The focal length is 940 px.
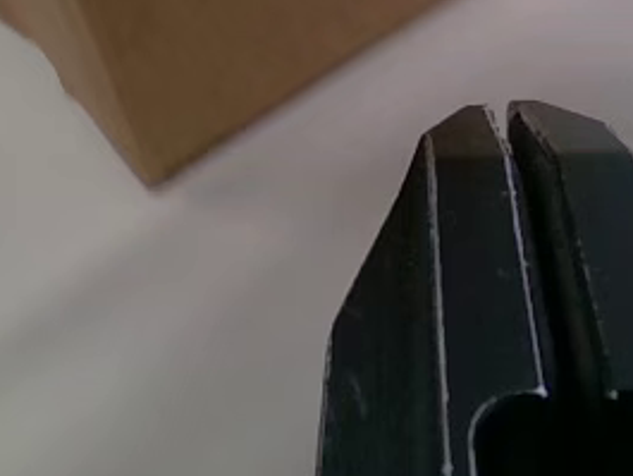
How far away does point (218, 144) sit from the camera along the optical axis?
0.445 ft

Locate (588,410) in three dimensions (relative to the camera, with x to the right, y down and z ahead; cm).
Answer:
(1.8, 1.1, 6.1)

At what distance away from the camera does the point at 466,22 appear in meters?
0.143

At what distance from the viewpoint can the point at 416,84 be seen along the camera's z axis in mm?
138

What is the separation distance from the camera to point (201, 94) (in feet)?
0.412

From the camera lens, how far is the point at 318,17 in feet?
0.423

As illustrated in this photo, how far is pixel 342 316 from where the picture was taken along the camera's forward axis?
7.0 cm

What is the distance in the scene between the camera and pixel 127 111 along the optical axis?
0.119 m

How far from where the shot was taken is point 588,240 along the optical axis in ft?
0.220

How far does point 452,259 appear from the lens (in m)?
0.069

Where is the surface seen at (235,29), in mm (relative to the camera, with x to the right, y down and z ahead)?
(-11, -27, 120)
